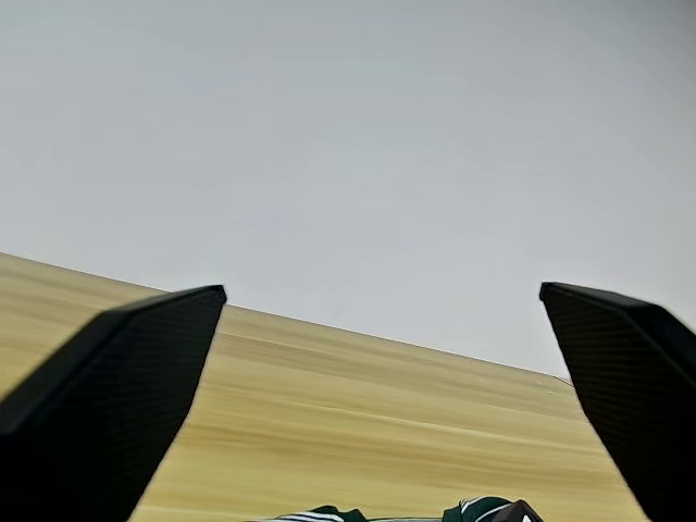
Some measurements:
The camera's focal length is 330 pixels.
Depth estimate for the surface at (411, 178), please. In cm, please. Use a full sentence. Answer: The z-distance from the camera to the surface at (411, 178) is 70 centimetres.
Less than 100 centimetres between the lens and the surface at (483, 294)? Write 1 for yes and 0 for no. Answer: 1
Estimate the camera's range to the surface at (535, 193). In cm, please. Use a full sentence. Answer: The range from the camera to the surface at (535, 193) is 75 centimetres.
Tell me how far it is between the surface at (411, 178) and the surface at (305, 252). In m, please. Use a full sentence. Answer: The actual distance between the surface at (411, 178) and the surface at (305, 252) is close to 0.28 metres.
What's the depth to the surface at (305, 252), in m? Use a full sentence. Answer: In camera coordinates, the surface at (305, 252) has a depth of 0.70 metres.
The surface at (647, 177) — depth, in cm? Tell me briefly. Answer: The surface at (647, 177) sits 78 centimetres from the camera.
